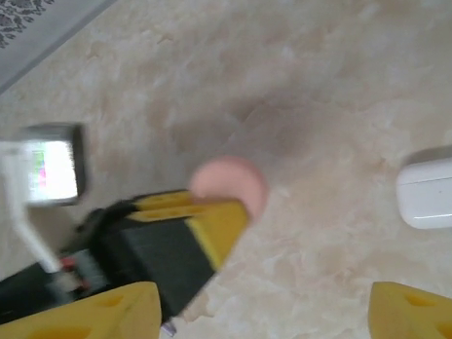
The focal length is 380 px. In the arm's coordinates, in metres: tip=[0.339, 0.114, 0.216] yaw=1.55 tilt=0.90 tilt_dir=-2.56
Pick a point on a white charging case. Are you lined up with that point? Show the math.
White charging case: pixel (449, 191)
Going straight down, the gripper lands at: (439, 268)
Gap right in the picture ~ 0.016 m
Gap up in the picture ~ 0.048 m
Picture right, in the arm's axes = (cos(yaw), sin(yaw)) = (cos(1.55), sin(1.55)) = (0.021, 1.000)
Picture up, in the arm's axes = (-sin(yaw), cos(yaw)) = (-1.000, 0.021)
Move = gap right * picture right + gap up * picture up = 0.016 * (0.021, 1.000) + 0.048 * (-1.000, 0.021) = (-0.048, 0.017) m
Goal = tip + move = (0.339, 0.114) + (-0.048, 0.017) = (0.291, 0.131) m
Distance to move = sqrt((-0.048)**2 + 0.017**2) = 0.051 m
Lined up (within 0.02 m)? 0.051 >= 0.02, so no
